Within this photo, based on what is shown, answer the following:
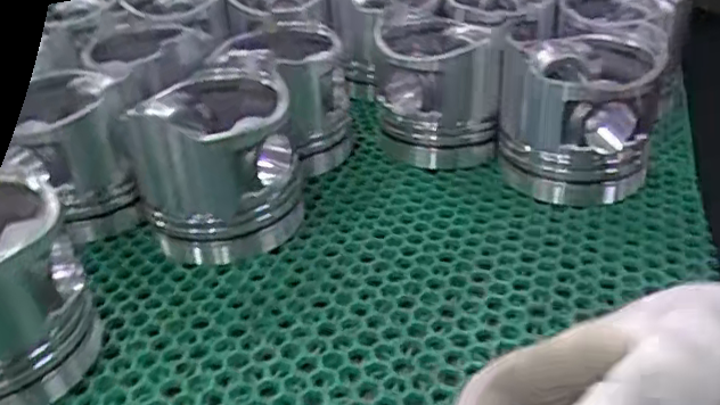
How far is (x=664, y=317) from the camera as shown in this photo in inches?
7.41

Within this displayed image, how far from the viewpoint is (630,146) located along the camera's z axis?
39.3 cm

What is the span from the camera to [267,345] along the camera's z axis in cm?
32.1

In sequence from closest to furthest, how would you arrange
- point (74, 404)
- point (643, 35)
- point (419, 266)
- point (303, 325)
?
point (74, 404)
point (303, 325)
point (419, 266)
point (643, 35)

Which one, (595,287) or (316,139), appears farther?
(316,139)

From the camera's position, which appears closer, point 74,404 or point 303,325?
point 74,404

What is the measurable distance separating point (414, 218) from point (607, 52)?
16.0 cm

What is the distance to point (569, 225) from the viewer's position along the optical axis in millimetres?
394

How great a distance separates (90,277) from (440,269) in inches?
7.52

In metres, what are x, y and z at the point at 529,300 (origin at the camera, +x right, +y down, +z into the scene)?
(0.084, 0.049, 0.339)

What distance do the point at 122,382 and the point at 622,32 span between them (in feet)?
1.143

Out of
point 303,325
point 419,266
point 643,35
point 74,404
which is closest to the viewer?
point 74,404

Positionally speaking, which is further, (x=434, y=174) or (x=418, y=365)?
(x=434, y=174)

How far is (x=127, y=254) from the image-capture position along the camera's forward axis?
1.271 ft

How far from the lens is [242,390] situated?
29.9 centimetres

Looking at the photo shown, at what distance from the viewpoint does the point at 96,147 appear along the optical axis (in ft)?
1.271

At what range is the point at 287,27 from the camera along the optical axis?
0.482 meters

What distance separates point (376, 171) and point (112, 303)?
184mm

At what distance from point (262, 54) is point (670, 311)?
0.897 feet

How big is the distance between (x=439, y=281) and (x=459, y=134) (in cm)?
12.2

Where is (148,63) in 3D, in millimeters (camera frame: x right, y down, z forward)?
(-133, -88, 430)

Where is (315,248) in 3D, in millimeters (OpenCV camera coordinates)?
(-25, 26, 382)

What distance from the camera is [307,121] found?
1.466ft
